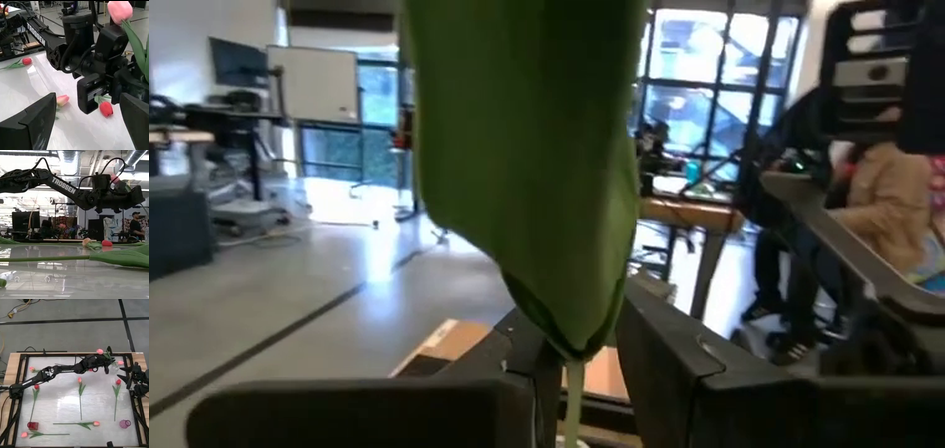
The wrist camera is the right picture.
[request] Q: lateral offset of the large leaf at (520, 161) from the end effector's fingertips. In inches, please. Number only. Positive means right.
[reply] -0.6
